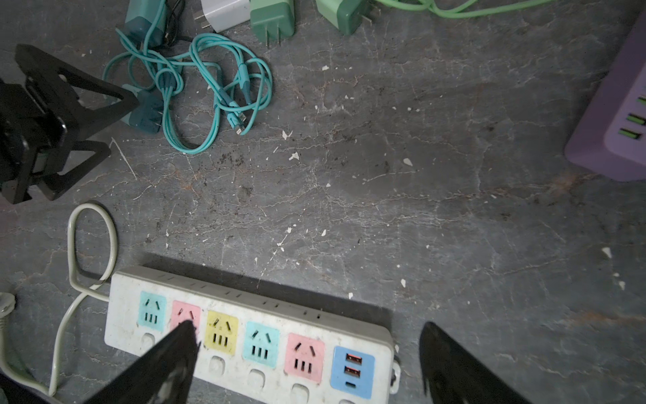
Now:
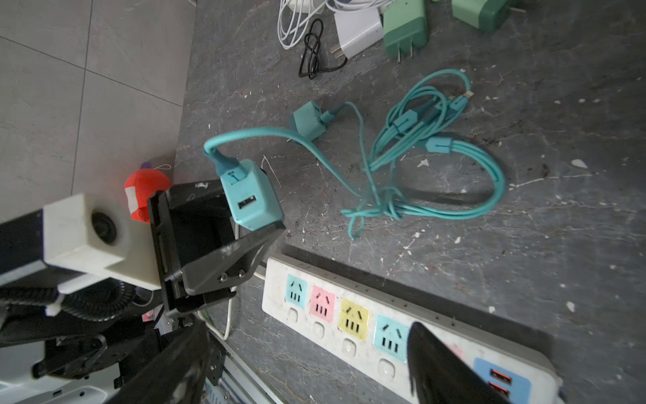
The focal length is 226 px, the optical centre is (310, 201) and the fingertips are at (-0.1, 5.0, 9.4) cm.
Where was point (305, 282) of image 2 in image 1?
[163, 297]
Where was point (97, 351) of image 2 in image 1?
out of view
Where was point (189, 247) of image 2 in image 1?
out of view
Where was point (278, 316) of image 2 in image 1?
[127, 348]
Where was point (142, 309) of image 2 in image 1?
out of view
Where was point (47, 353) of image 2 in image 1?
out of view
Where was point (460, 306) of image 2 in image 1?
[326, 297]
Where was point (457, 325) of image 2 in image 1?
[321, 317]
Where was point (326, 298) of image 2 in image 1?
[190, 314]
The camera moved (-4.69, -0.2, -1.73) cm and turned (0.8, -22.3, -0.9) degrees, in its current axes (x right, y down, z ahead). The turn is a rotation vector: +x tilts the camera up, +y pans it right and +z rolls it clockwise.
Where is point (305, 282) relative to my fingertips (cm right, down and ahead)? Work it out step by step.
In image 1: (163, 297)
Lens distortion: small
Without the rotation = (163, 297) rotated by (-0.8, 22.3, 0.9) degrees = (265, 285)
Parallax in x = 265 − 305 = -40 px
Pixels from centre = 265 − 310 = -45 px
Depth = (focal length × move right − pixels from centre × move ahead) ÷ parallax = (226 × (-4.69) − (-45) × (-1.73)) ÷ (-40) = (-1059.94 − 77.85) ÷ (-40) = -1137.79 ÷ (-40) = 28.4 cm
Right of the camera ≈ -0.6 cm
Down from the camera ≈ 9.5 cm
From the fingertips = (right, down, depth) − fingertips = (-0.6, 9.5, 28.4) − (-0.1, 5.0, 9.4) = (-0.5, 4.5, 19.0) cm
Would the fingertips close on that exact spot? no
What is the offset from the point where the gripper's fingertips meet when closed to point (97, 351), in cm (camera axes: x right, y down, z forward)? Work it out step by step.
In image 1: out of view, so can't triangulate
Depth by eye ≈ 21.6 cm
Right of the camera ≈ -20.4 cm
Down from the camera ≈ 13.4 cm
From the fingertips = (right, down, depth) − fingertips = (-20.4, 13.4, 21.6) − (-0.1, 5.0, 9.4) = (-20.3, 8.4, 12.2) cm
Would the fingertips close on that exact spot? no
